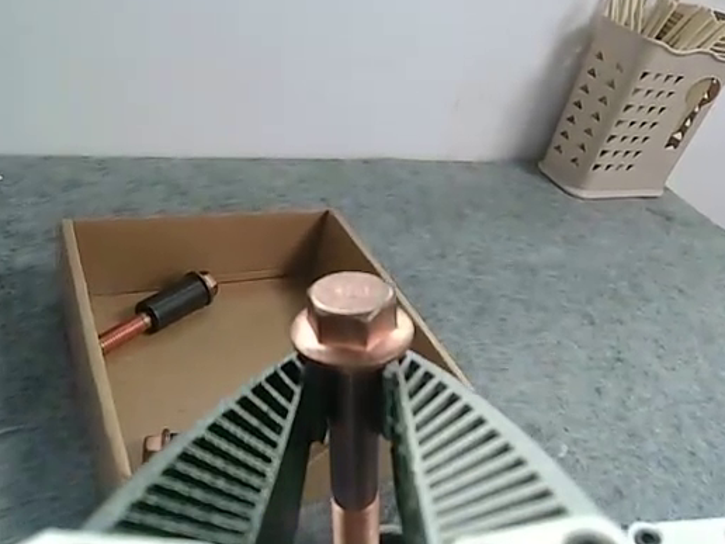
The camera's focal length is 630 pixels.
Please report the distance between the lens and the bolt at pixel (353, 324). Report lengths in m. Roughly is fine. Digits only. 0.11
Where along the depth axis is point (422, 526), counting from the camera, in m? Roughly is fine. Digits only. 0.08
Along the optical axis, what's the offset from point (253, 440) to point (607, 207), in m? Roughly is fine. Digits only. 0.54
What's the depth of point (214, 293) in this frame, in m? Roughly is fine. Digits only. 0.35
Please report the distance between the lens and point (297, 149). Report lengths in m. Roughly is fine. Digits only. 0.53
